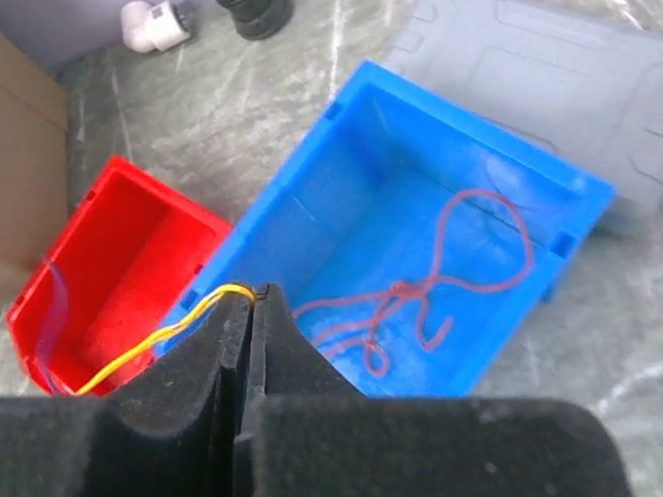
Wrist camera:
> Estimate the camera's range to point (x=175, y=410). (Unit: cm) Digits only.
7.1
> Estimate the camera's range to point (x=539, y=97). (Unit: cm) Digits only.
38.0
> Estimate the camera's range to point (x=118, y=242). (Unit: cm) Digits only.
45.5
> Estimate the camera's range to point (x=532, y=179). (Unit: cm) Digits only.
31.5
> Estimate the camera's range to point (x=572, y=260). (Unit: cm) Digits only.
39.6
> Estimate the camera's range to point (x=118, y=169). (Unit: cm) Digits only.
41.7
